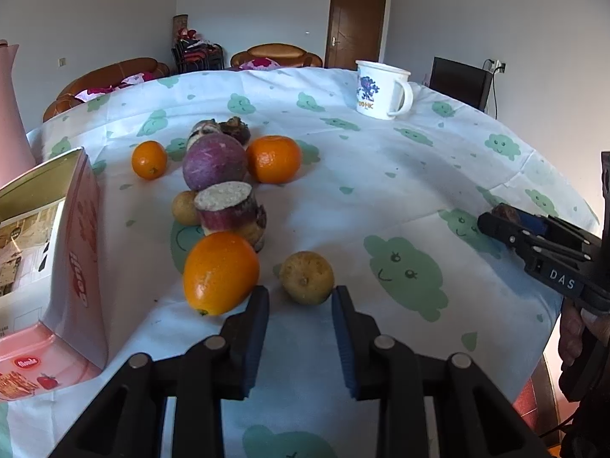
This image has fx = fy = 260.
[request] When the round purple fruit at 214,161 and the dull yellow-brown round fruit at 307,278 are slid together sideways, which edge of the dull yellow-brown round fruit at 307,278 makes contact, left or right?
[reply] left
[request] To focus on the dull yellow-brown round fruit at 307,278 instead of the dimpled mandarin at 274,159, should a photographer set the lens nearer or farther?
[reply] nearer
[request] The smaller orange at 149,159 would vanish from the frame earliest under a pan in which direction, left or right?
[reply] right
